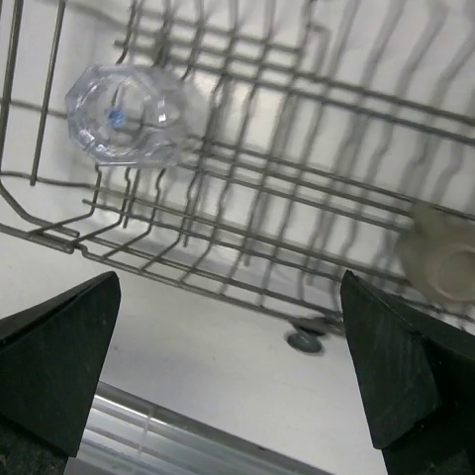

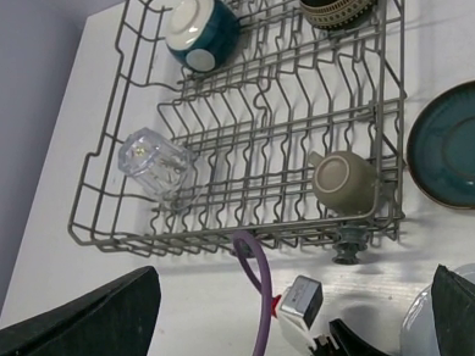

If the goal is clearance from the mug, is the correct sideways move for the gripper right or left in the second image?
left
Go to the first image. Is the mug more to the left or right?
right
